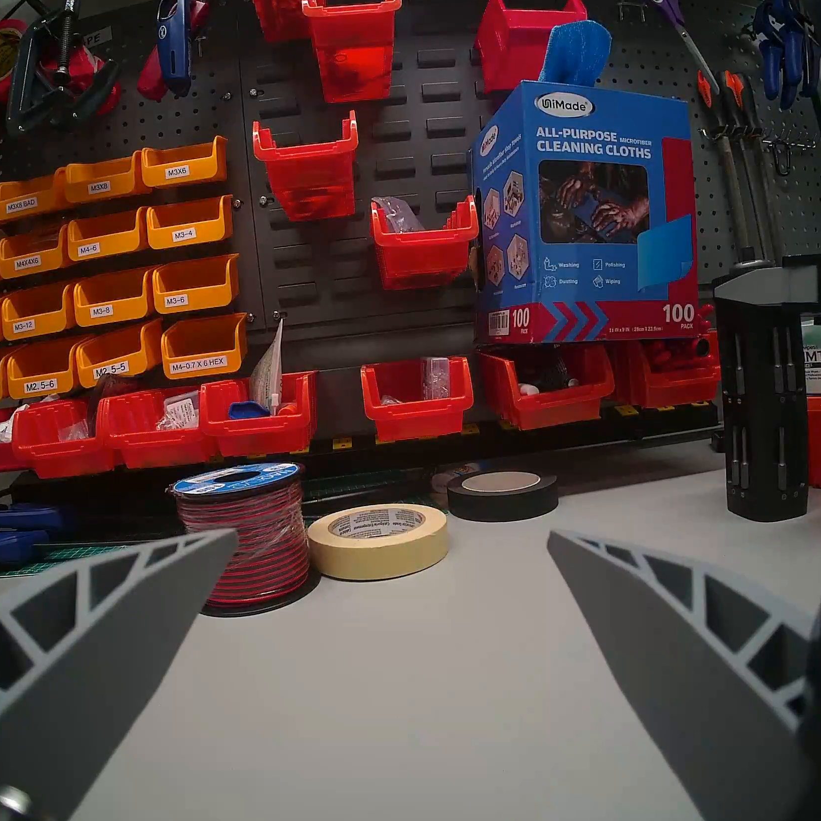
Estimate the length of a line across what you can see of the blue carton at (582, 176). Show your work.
Physical span: about 23.4 cm
Opposite edges: (580, 87), (588, 341)
Apparent span = sqrt((588 - 580)^2 + (341 - 87)^2) = 254 px
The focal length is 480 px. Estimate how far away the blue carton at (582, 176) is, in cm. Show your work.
Distance from the camera = focal length * physical span / apparent span = 480 * 23.4 / 254 = 44.2 cm
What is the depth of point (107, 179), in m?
0.53
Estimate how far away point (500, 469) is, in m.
0.62
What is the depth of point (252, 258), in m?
0.62
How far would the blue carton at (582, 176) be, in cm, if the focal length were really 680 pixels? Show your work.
Distance from the camera = focal length * physical span / apparent span = 680 * 23.4 / 254 = 62.6 cm
